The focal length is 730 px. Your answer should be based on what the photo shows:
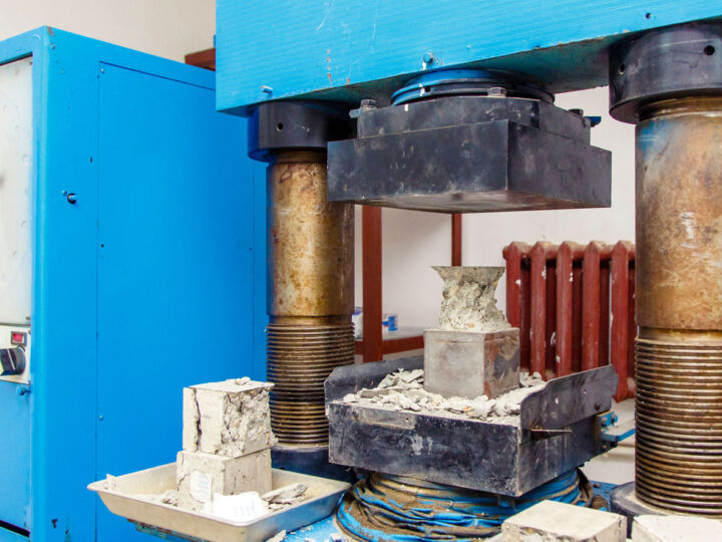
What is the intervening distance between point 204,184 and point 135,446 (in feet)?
2.33

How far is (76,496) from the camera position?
1.77 meters

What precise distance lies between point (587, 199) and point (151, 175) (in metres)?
1.14

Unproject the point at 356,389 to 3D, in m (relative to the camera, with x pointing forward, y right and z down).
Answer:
(1.53, -0.01, 0.25)

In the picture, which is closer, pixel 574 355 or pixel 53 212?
pixel 53 212

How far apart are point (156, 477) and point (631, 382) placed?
1.71 metres

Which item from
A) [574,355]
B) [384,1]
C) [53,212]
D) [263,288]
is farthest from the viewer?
[574,355]

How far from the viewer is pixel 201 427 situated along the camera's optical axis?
56.8 inches

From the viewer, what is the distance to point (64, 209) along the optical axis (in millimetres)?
1759

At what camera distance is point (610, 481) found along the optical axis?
2.80m

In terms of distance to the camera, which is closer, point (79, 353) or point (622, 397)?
point (79, 353)

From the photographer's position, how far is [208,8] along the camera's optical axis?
3.43m

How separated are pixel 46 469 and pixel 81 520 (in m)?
0.16

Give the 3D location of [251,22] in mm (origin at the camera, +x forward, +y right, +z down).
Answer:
(1685, -246, -563)

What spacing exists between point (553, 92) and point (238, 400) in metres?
0.90

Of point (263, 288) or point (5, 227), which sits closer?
point (5, 227)

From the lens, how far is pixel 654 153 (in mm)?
1170

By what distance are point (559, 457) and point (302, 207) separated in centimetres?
80

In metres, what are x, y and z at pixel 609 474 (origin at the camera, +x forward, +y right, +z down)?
(2.81, 0.98, 0.80)

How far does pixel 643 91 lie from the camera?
3.75ft

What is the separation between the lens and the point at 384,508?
4.42ft

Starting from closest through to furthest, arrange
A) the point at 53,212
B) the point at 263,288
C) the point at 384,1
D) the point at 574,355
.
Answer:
1. the point at 384,1
2. the point at 53,212
3. the point at 263,288
4. the point at 574,355

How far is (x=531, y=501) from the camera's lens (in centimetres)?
132
